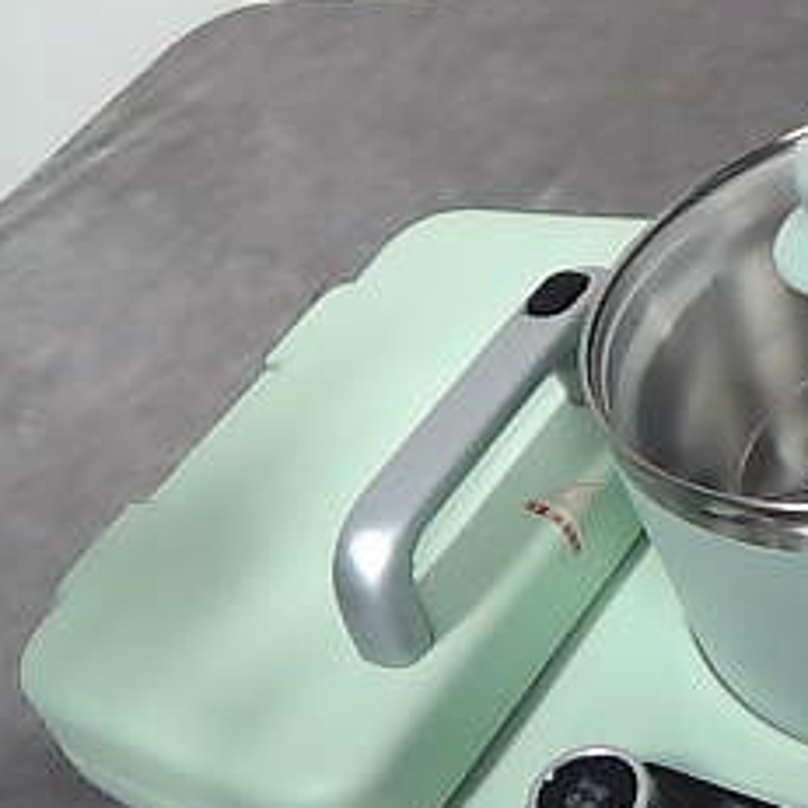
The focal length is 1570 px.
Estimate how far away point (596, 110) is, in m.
0.802
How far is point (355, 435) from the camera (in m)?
0.533
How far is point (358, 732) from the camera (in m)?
0.432
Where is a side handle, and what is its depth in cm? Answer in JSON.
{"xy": [376, 589], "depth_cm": 43.1}
